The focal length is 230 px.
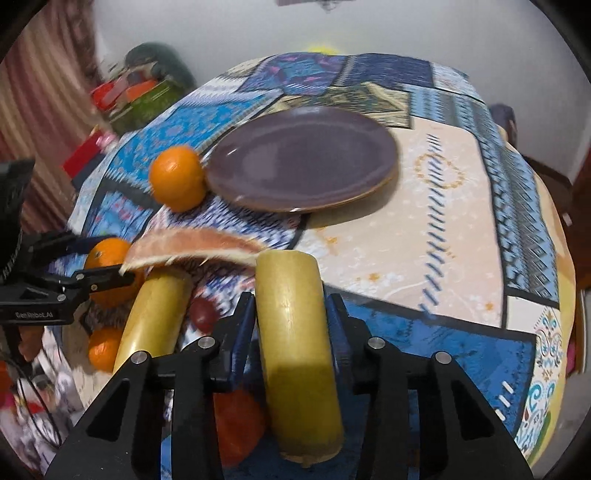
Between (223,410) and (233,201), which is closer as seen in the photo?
(223,410)

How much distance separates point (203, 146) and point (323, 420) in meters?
0.311

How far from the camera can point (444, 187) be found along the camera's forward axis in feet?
0.559

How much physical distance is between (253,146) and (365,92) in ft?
0.814

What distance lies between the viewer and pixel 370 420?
0.047 m

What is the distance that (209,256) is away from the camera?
0.137m

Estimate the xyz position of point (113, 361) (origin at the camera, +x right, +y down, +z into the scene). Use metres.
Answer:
(-0.126, 0.084, 0.112)

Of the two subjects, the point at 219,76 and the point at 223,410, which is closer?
the point at 223,410

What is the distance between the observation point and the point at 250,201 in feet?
0.572

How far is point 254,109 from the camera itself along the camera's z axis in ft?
1.085

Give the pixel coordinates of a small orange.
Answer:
(103, 347)

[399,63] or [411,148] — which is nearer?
[411,148]

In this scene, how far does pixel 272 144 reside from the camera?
242mm

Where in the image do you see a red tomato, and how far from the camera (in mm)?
[236, 425], 79 mm

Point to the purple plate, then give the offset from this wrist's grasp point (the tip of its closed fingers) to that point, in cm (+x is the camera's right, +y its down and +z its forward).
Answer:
(303, 158), offset (1.3, -12.3, 8.9)

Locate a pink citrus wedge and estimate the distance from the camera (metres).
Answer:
(195, 245), 0.142 metres

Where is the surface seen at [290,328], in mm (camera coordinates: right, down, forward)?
(1, 34, 90)

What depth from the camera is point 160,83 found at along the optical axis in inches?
41.82

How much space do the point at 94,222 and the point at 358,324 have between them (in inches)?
16.11

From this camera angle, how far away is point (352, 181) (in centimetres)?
18.1

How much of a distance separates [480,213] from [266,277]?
190 millimetres
